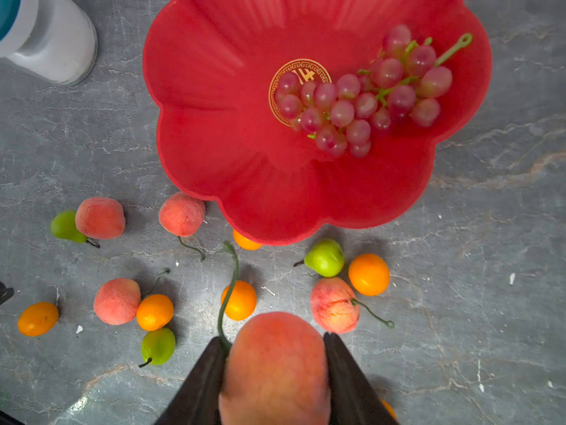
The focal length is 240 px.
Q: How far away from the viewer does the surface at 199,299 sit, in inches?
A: 9.7in
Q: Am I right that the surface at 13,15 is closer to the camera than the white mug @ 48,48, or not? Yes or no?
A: yes
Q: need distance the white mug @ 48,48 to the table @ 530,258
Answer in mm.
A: 464mm
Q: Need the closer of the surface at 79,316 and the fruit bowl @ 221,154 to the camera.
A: the fruit bowl @ 221,154
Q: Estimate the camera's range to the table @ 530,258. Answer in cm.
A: 20.1cm
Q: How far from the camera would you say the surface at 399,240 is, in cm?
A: 21.5cm
